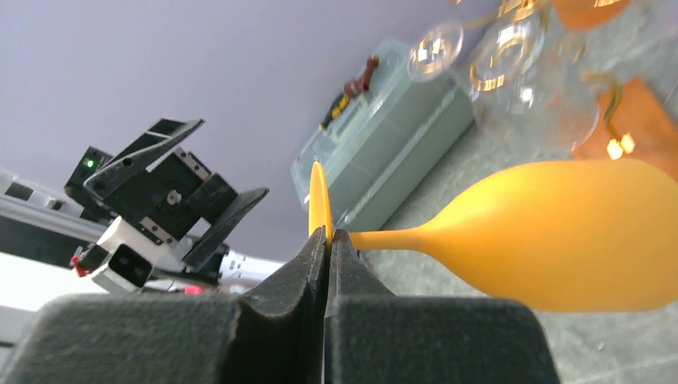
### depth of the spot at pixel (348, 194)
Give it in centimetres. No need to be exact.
I'd estimate 75 centimetres.

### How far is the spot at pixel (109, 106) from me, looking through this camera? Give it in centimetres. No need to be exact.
Maybe 74 centimetres.

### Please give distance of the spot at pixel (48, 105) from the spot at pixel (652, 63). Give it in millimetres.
About 1099 millimetres, straight-line.

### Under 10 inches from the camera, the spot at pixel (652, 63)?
no

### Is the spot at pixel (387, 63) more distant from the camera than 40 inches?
no

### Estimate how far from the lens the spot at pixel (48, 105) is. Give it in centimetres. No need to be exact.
Around 71 centimetres.

